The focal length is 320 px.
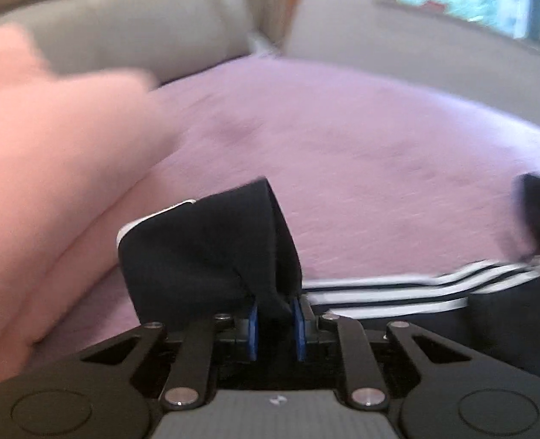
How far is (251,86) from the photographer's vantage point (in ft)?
2.996

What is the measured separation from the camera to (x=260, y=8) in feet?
5.363

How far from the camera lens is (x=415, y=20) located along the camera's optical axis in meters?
1.444

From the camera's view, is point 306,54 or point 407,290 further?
point 306,54

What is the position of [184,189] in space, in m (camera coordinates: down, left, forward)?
(-0.045, 0.126, 0.462)

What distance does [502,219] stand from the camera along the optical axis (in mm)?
443

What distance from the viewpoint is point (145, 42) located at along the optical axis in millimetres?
802

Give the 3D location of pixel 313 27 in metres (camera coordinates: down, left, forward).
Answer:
(-1.178, -0.260, 1.694)

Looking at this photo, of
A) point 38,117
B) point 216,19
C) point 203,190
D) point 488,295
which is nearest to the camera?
point 38,117

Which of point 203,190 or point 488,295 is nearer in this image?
point 488,295

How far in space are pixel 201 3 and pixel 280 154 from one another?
89.0 cm

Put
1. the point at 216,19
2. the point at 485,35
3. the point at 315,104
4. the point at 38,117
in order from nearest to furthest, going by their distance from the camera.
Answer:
1. the point at 38,117
2. the point at 315,104
3. the point at 216,19
4. the point at 485,35

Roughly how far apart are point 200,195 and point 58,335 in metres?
0.272

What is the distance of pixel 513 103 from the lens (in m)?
1.421

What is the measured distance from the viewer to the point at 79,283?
0.283m

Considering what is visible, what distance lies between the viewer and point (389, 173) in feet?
1.750

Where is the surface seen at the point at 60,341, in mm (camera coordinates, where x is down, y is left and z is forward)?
(118, 206, 247)

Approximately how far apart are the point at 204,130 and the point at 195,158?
0.124 m

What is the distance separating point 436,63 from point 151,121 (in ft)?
5.951

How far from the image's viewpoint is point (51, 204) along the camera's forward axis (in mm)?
228

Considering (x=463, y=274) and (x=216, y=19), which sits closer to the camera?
(x=463, y=274)

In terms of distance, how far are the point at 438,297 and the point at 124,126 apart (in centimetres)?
37.7

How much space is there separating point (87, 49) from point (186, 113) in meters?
0.333
